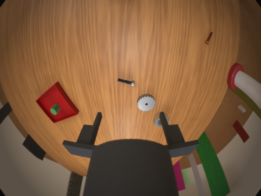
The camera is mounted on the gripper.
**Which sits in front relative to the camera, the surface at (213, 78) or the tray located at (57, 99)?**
surface at (213, 78)

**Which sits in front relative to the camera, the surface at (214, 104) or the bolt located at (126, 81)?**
bolt located at (126, 81)

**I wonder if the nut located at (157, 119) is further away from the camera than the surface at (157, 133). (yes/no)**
No.

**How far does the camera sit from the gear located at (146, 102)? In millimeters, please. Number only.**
227

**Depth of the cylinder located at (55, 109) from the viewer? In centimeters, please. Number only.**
22.6

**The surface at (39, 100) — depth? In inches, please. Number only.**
9.1

